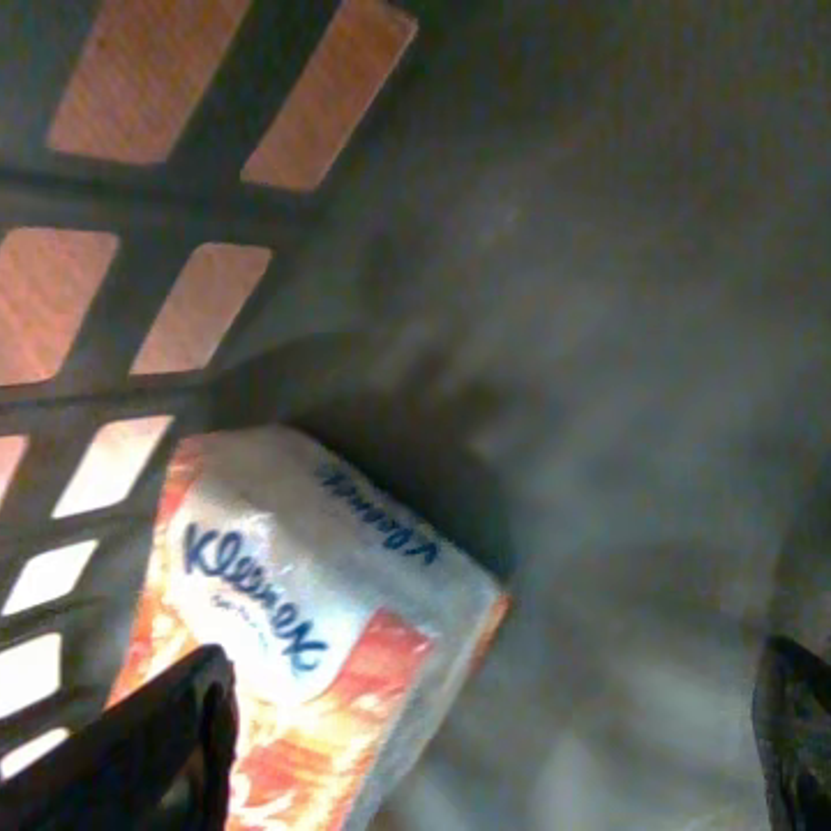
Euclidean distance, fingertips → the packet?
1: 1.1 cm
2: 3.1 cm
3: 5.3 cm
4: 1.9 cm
2
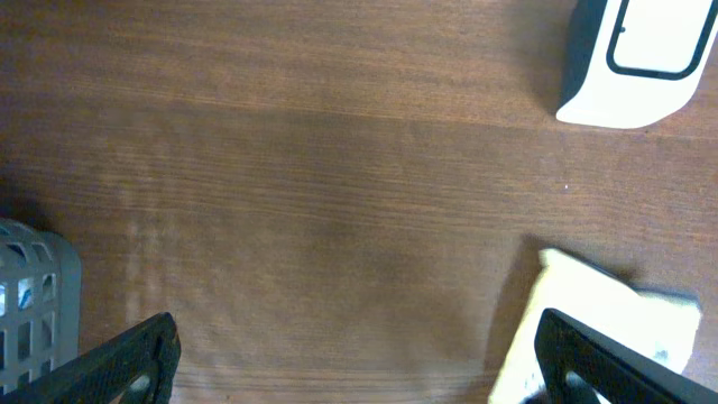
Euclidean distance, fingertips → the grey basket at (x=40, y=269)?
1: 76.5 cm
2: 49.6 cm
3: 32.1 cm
3
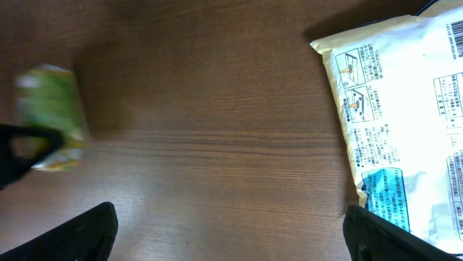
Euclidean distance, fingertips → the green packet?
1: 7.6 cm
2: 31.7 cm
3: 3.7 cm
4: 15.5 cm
2
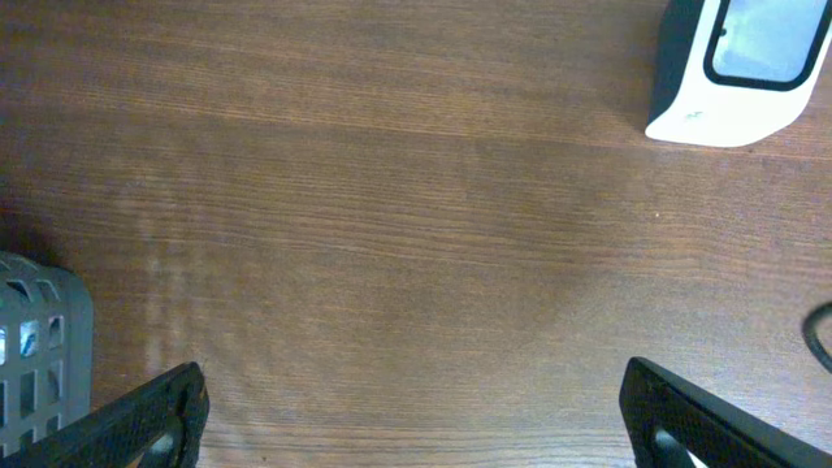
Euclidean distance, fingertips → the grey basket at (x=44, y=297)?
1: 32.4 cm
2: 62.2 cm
1
